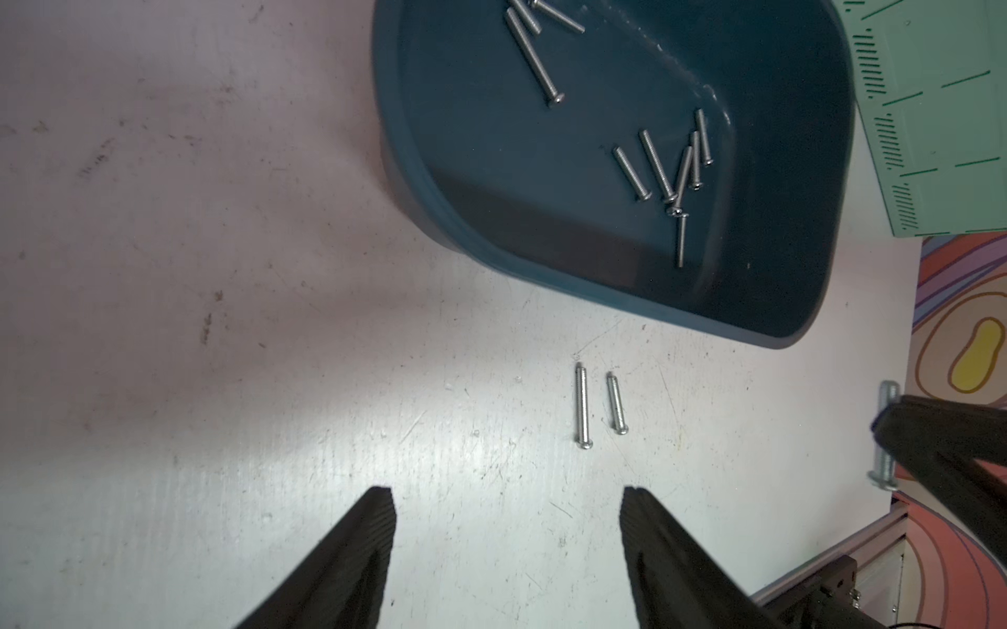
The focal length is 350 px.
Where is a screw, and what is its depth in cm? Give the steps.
Location: (645, 193)
Opposite edges: (613, 149), (647, 199)
Span in the image = √((647 − 613)² + (199 − 149)²) = 60 px
True span ≈ 3.3 cm
Depth = focal length × true span ÷ span in the image = 350 × 3.3 ÷ 60 = 19.2 cm
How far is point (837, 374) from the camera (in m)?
0.360
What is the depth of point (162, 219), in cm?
11.3
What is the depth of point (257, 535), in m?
0.132
